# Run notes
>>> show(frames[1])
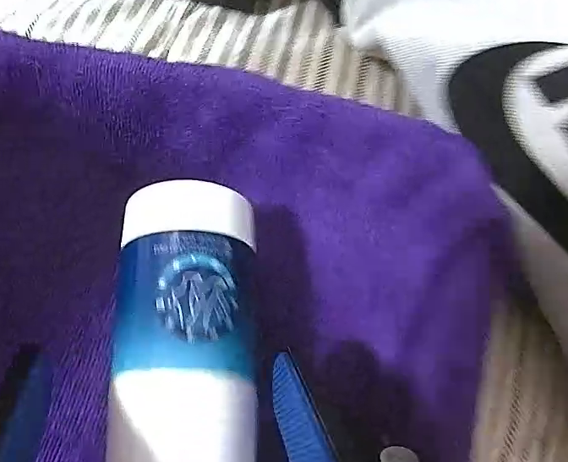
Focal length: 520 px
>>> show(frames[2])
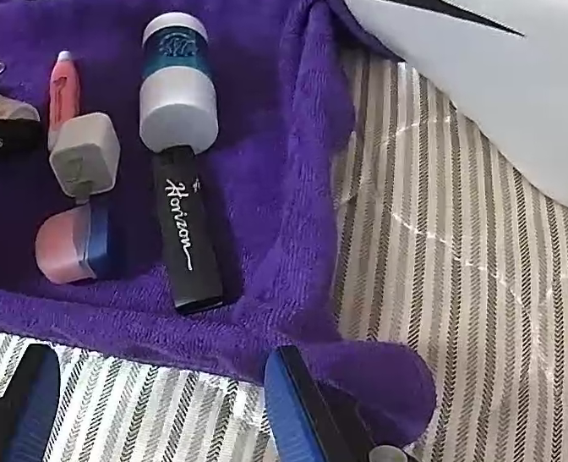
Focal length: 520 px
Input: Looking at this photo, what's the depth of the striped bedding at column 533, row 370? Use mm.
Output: Roughly 182 mm.
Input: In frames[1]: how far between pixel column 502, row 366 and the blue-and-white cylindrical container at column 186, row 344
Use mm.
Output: Straight line: 111 mm.
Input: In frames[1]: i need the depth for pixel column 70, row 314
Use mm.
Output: It's about 141 mm away.
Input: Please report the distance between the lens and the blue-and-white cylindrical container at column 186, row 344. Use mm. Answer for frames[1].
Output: I'd estimate 110 mm.
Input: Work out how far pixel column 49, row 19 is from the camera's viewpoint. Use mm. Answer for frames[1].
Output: It's 200 mm away.
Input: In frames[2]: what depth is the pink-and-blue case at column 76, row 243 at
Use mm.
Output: 198 mm.
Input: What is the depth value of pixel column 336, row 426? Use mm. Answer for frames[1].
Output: Maybe 91 mm.
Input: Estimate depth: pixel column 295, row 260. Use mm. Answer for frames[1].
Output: Roughly 157 mm.
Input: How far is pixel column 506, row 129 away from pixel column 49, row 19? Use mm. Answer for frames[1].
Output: Close to 189 mm.
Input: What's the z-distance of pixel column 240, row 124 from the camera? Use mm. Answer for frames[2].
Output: Estimated at 250 mm.
